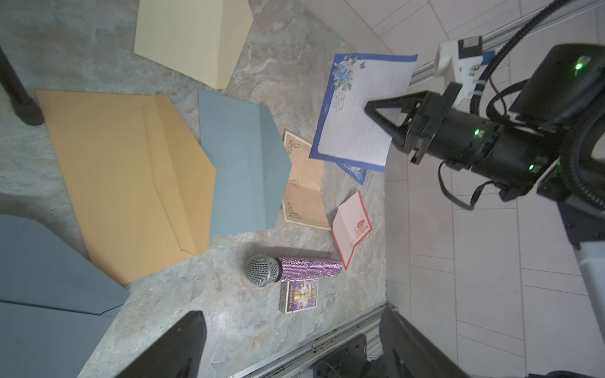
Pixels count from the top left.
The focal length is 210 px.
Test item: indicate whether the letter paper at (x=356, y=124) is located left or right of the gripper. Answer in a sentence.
I'd say right.
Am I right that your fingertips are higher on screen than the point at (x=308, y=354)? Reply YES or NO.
YES.
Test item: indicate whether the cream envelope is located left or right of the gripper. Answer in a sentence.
I'd say left.
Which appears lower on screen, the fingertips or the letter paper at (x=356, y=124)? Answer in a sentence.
The fingertips are lower in the photo.
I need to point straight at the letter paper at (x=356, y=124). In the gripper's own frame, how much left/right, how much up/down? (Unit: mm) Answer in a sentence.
You'd move 94 mm right and 39 mm up.
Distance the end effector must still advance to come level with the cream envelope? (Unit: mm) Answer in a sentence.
The cream envelope is 325 mm ahead.
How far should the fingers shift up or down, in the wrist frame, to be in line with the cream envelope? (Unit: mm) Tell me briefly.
Just 142 mm up.
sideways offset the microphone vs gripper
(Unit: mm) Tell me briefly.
2 mm right, approximately.
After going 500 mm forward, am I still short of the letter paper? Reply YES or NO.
NO
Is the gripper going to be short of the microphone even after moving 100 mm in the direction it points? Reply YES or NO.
YES
